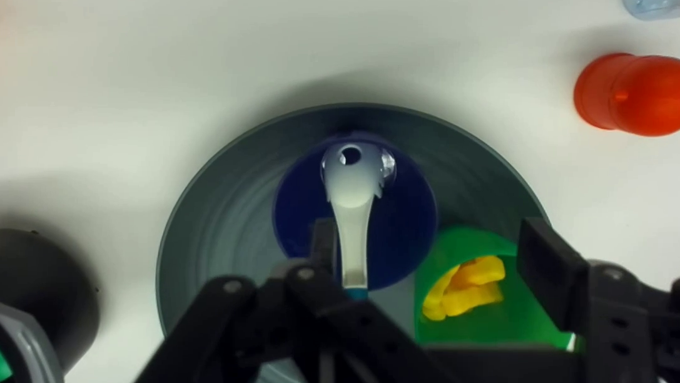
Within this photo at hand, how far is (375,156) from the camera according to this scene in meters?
0.231

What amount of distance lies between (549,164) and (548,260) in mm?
170

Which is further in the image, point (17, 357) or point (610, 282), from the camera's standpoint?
point (17, 357)

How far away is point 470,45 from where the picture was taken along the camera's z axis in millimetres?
274

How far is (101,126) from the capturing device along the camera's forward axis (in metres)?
0.299

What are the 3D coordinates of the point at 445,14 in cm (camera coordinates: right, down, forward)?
(6.2, -10.5, 26.9)

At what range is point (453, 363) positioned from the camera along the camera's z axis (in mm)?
91

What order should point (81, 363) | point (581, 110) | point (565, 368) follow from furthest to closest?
1. point (81, 363)
2. point (581, 110)
3. point (565, 368)

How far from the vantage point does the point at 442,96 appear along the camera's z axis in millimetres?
283

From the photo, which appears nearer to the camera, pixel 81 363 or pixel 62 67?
pixel 62 67

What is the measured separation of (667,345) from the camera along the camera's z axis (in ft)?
0.379

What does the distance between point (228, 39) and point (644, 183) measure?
27.7 cm

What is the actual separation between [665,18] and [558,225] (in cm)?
13.4

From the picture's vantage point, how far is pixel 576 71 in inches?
10.84

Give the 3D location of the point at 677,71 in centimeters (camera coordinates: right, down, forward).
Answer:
(16.4, -5.8, 22.2)

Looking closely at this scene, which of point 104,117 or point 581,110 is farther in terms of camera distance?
point 104,117

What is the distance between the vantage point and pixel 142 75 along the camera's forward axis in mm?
288

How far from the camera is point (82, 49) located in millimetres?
286

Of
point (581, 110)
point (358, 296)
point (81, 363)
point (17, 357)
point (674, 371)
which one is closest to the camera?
point (674, 371)

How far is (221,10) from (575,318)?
0.810 feet

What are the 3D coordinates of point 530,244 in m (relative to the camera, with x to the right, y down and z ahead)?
(0.065, 0.018, 0.156)

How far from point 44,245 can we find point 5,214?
0.045 m

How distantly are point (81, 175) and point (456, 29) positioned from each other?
0.857 ft
